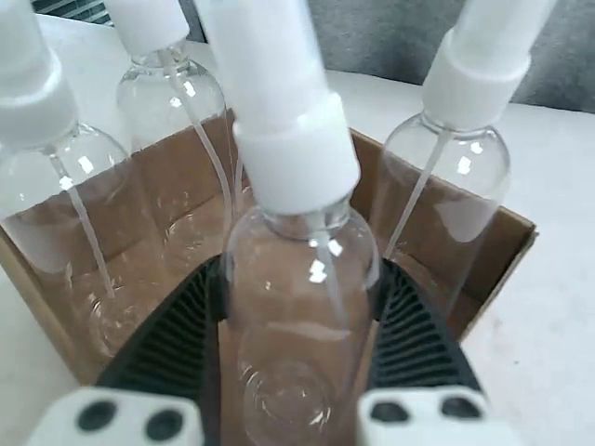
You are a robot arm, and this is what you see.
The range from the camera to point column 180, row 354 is 9.4 cm.
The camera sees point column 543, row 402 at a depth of 17.1 cm.
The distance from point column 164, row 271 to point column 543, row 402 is 17.5 cm.
